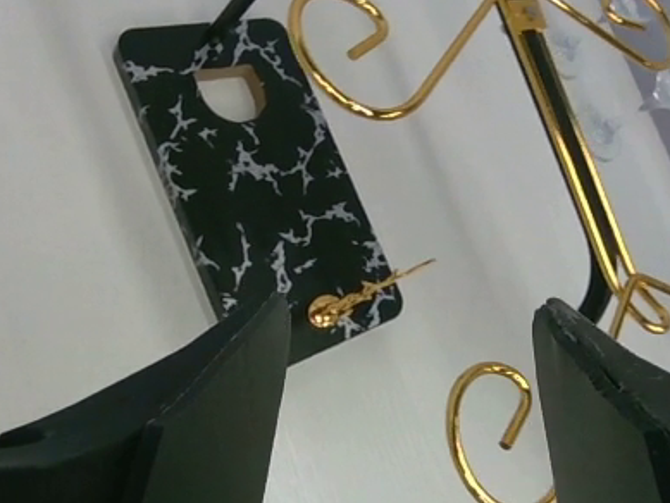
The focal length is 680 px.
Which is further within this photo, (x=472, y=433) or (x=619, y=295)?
(x=472, y=433)

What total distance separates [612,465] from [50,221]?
1.360 ft

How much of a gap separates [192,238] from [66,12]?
0.186 metres

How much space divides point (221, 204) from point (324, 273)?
0.089 metres

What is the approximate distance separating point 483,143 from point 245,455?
0.571m

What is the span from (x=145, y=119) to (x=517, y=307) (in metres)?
0.354

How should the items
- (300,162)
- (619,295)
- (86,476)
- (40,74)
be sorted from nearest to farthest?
(86,476), (619,295), (40,74), (300,162)

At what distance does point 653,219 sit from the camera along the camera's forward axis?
748mm

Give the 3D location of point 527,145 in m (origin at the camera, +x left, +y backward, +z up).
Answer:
(-0.200, -0.678, 0.110)

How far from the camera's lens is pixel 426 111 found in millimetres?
625

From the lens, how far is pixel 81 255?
17.44 inches

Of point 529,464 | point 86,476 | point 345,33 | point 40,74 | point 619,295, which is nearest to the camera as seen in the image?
point 86,476

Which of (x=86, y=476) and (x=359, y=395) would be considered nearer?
(x=86, y=476)

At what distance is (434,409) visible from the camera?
53.0 cm

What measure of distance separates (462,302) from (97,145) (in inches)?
12.30

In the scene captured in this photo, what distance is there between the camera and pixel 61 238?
44.0 centimetres

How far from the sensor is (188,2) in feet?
1.765

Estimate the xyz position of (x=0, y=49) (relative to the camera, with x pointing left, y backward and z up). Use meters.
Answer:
(0.218, -0.458, 0.133)

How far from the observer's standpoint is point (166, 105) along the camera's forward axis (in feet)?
1.581

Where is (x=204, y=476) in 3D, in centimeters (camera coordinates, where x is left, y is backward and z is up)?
(1.8, -9.7, -3.1)

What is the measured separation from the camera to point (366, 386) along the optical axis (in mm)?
508

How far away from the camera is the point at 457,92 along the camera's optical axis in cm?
65.3

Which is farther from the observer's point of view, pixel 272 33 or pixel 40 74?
pixel 272 33
